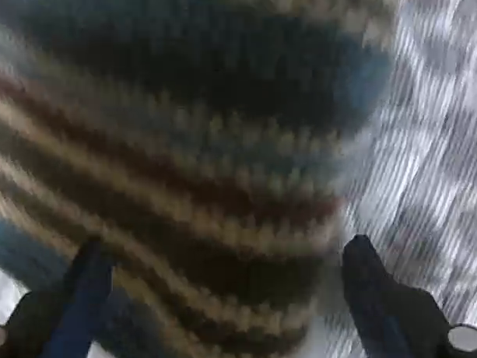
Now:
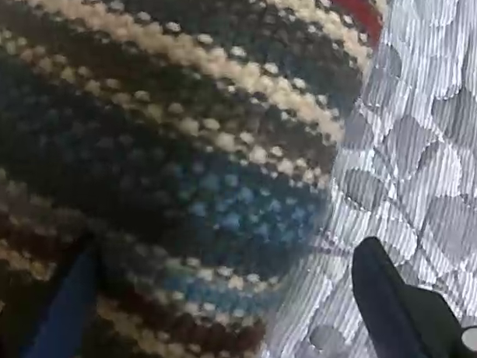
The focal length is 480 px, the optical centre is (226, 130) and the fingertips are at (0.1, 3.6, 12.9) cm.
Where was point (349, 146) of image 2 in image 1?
[425, 11]
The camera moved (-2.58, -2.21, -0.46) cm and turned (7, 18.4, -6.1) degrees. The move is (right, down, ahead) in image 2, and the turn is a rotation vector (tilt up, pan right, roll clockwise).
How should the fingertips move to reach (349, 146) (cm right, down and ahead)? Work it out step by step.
In image 1: (425, 11)
Lens distortion: too large to triangulate
Estimated depth ≈ 17.1 cm
Right of the camera = (x − centre x) × depth ÷ focal length = (349 − 226) × 17.1 ÷ 480 = 4.4 cm
Down from the camera = (y − centre y) × depth ÷ focal length = (146 − 130) × 17.1 ÷ 480 = 0.6 cm
From the fingertips = (right, down, depth) − fingertips = (4.4, 0.6, 17.1) − (0.1, 3.6, 12.9) = (4.3, -3.0, 4.2) cm
Between the fingers? no
